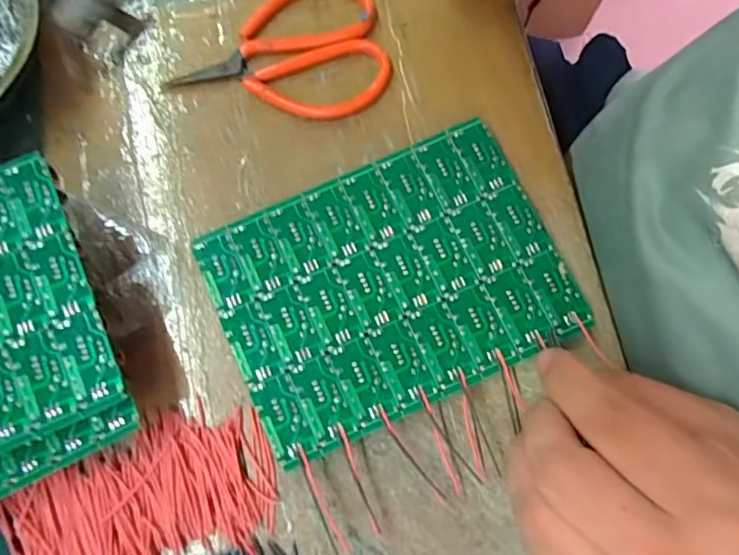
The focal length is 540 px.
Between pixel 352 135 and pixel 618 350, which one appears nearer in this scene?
pixel 618 350

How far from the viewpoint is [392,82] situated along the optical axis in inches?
11.28

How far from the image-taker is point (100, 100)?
28.8cm

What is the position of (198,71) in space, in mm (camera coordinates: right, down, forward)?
(-92, -110, 288)

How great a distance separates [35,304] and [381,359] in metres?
0.15

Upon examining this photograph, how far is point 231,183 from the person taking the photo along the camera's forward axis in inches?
10.89

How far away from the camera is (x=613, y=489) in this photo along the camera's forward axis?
17.9cm

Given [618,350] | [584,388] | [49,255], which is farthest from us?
[618,350]

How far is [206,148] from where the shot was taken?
0.921ft

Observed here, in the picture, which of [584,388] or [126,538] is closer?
[584,388]

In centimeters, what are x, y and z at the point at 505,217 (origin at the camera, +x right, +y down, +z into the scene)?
(6.5, -2.9, 25.6)

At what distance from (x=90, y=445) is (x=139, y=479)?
0.03 m

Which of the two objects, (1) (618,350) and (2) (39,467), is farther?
(1) (618,350)

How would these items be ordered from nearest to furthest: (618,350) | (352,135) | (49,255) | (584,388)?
(584,388), (49,255), (618,350), (352,135)

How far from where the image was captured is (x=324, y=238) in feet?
0.84

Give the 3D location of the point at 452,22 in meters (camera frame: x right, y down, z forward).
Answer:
(0.047, -0.143, 0.302)

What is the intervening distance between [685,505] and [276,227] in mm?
194

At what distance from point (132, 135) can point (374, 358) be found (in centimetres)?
17.3

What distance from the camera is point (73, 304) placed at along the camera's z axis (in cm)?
22.2

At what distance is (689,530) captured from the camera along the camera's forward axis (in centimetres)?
16.5

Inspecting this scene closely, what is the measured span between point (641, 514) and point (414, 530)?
101 millimetres

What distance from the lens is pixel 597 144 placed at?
1.081ft

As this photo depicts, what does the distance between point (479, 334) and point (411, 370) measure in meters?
0.04
